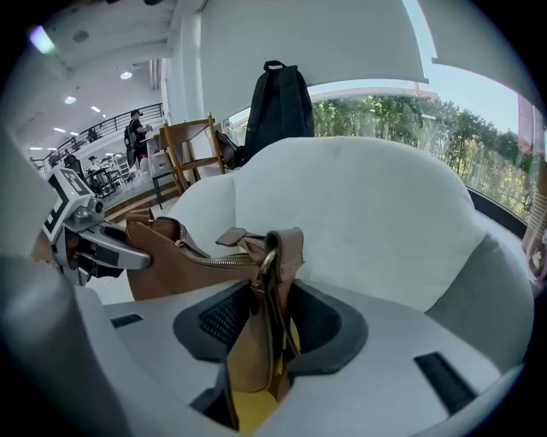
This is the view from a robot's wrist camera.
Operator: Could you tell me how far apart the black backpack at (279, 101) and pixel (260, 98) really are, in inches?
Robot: About 3.7 in.
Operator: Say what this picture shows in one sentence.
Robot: A gripper-mounted fisheye camera looks at a brown bag with a zip on a pale, rounded armchair, in a large room with windows.
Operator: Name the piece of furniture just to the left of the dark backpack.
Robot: A wooden chair
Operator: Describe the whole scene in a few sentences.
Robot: A pale upholstered armchair fills the middle of the view, with a brown bag in front of it between the dark fingers of a gripper. Behind the chair are a dark backpack, a wooden chair and windows with pale blinds looking out on greenery. On the left, the room stretches back to more furniture, a person and ceiling lights.
